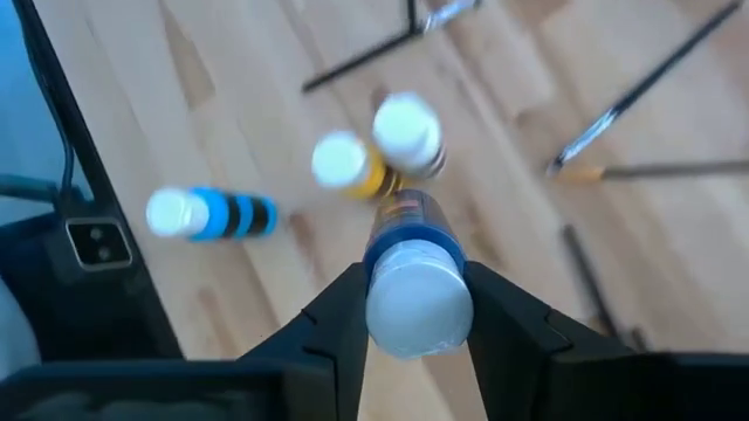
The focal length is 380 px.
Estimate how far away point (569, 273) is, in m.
0.255
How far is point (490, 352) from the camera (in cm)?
7.7
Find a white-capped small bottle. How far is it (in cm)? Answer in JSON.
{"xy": [406, 130], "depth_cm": 18.2}
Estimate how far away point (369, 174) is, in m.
0.202
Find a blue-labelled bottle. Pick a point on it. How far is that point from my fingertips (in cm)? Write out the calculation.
Where the fingertips would meet: at (416, 276), depth ≈ 10.9 cm
Blue-labelled bottle: at (199, 214), depth ≈ 22.2 cm
Forward = object depth − fingertip depth = 22.2 − 10.9 = 11.3 cm
Right of the fingertips ≈ -11.8 cm
Down from the fingertips ≈ -1.7 cm
Straight-line distance = √(forward² + right² + down²) = √(11.3² + (-11.8)² + (-1.7)²) = 16.4 cm
